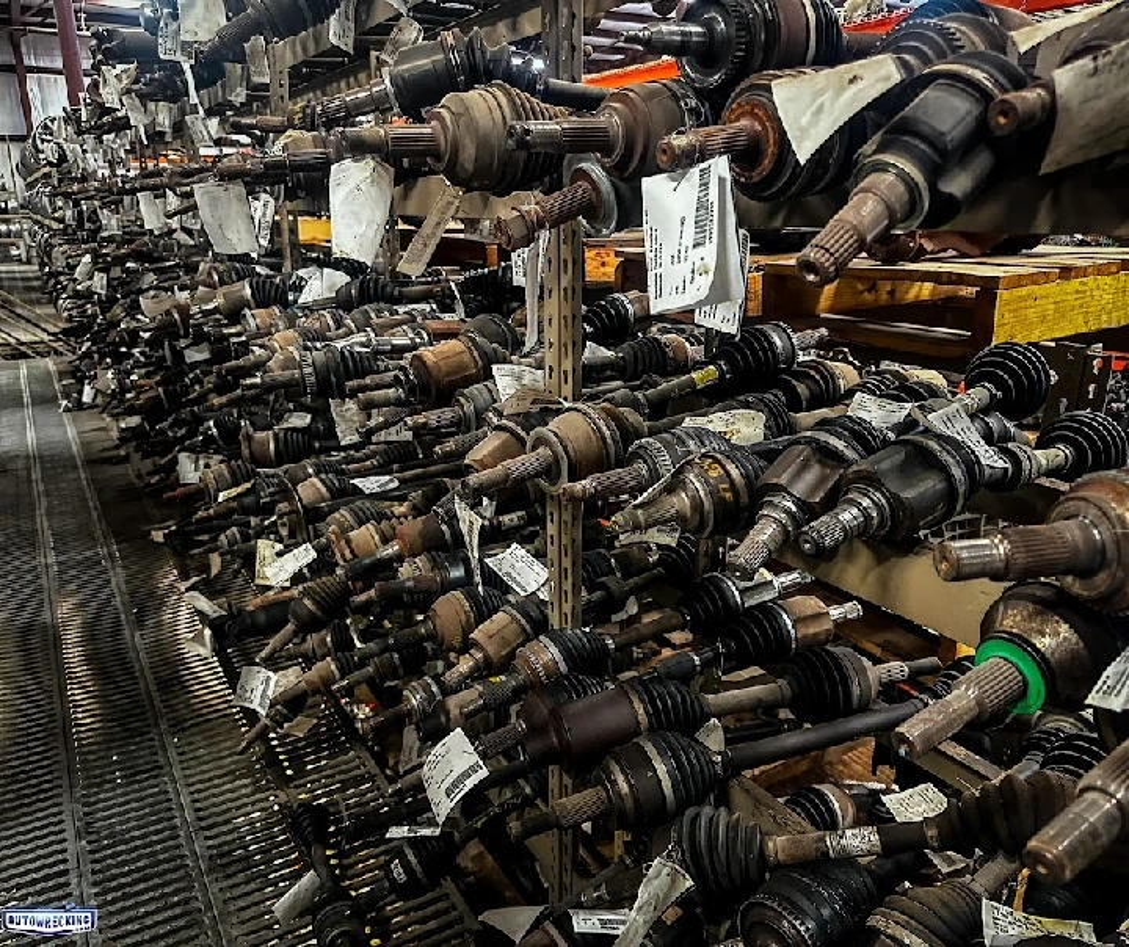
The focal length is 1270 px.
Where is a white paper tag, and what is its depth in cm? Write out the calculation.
Location: (690, 237)
Edges: (690, 308), (693, 166)
Span in pixels = √((693 - 690)² + (308 - 166)²) = 142 px
True span ≈ 13.0 cm
Distance = focal length × true span / span in pixels = 1270 × 13.0 / 142 = 116.3 cm
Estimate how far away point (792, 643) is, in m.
1.455
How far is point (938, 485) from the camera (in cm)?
112.5
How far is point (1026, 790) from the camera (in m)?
1.043
